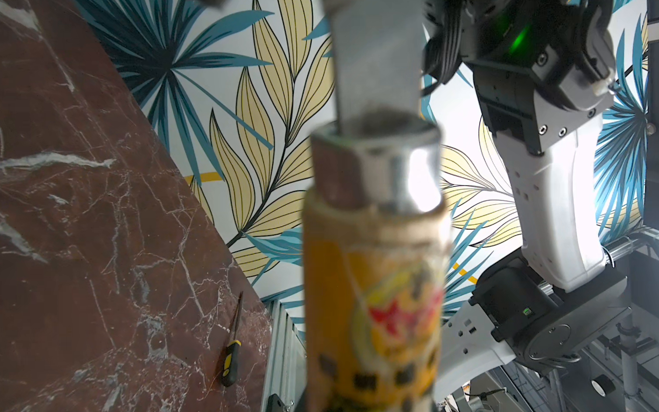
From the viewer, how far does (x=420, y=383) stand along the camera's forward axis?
1.80 inches

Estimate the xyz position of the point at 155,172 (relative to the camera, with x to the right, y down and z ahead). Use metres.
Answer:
(-0.240, -0.044, 0.445)

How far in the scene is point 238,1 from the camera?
0.50 m

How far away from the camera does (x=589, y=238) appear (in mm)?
243

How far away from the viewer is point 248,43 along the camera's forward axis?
51.8cm

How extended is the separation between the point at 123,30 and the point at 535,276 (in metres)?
0.67

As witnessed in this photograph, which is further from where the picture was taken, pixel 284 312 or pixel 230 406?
pixel 284 312

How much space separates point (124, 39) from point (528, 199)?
2.021 feet

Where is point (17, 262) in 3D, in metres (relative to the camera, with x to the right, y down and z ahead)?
(-0.221, 0.038, 0.239)

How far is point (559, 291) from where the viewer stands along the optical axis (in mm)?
274

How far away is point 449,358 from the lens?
1.082 ft

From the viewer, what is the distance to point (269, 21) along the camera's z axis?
509 millimetres

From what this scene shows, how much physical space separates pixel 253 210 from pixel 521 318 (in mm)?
490

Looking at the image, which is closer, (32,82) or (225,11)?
(32,82)

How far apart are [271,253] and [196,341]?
278 millimetres

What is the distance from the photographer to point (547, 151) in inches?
8.03

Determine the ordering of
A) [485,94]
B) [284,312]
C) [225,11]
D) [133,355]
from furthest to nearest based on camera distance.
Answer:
[284,312] > [225,11] > [133,355] > [485,94]

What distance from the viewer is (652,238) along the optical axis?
0.66 meters

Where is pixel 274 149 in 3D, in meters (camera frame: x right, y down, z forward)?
(-0.101, -0.100, 0.578)

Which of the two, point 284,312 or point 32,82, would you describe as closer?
point 32,82

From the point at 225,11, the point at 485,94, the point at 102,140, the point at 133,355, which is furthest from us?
the point at 225,11

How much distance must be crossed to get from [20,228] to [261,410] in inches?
13.90
